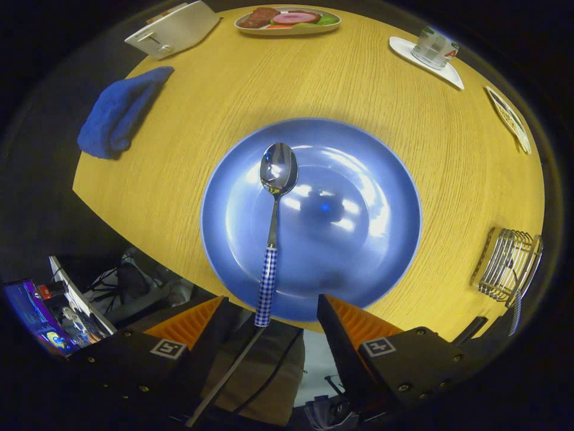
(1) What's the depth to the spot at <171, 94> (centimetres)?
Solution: Roughly 21.3 cm.
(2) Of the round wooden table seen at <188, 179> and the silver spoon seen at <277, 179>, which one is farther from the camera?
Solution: The round wooden table.
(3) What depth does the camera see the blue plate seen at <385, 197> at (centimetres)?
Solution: Roughly 17.2 cm.
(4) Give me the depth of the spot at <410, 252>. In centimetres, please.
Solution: Roughly 15.3 cm.
